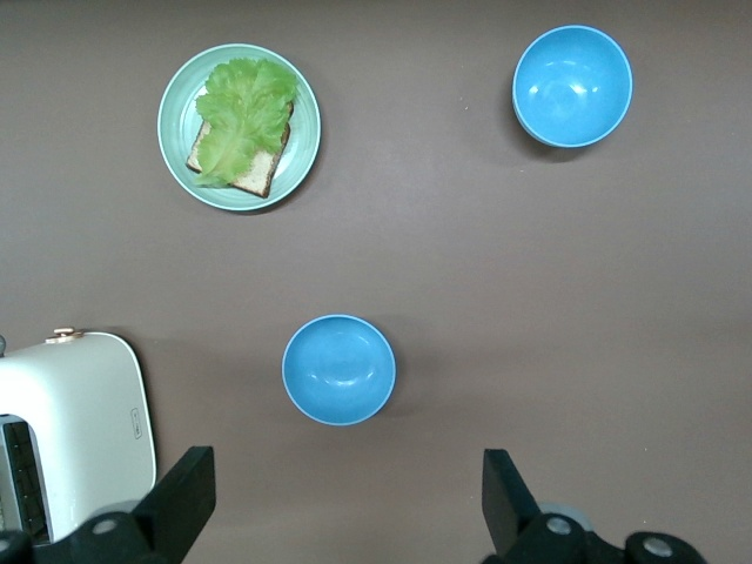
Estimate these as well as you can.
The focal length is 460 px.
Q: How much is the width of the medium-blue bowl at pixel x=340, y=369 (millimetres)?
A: I'd say 137 mm.
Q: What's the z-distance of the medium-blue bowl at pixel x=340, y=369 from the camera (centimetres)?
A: Around 57.9 cm.
